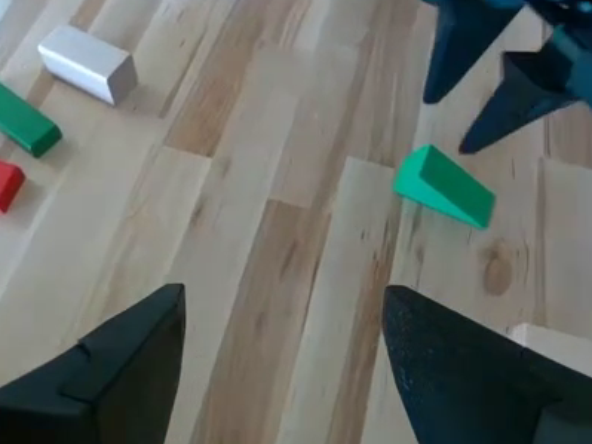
the plain wood block near (85, 60) span - 7 centimeters
the green block near (5, 110) range from camera - 33 centimeters
distance from the plain wood block near (85, 60) to the green block near (5, 110) - 7 centimeters
distance camera to the plain wood block near (85, 60) - 33 centimeters
width across the plain wood block near (85, 60) - 4 centimeters
